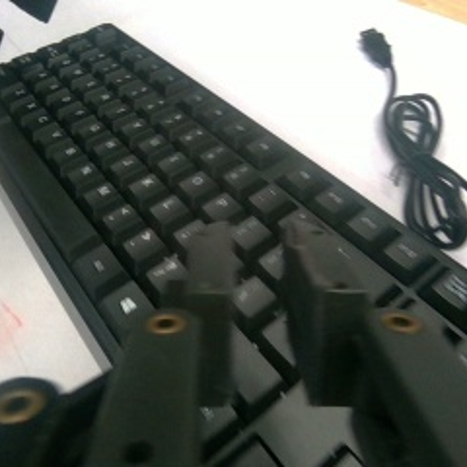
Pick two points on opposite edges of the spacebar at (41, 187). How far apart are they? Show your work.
Actual size ≈ 1.6 cm
Edges: (26, 198), (54, 179)
Size in pixels = sqrt((54 - 26)^2 + (198 - 179)^2) = 34 px
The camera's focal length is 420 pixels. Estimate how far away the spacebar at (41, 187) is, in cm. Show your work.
Depth = focal length * actual size / size in pixels = 420 * 1.6 / 34 = 19.8 cm
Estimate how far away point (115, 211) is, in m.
0.189
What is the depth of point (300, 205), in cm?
19.0
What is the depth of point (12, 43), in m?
0.338
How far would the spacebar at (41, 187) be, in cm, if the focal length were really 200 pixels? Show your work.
Depth = focal length * actual size / size in pixels = 200 * 1.6 / 34 = 9.4 cm
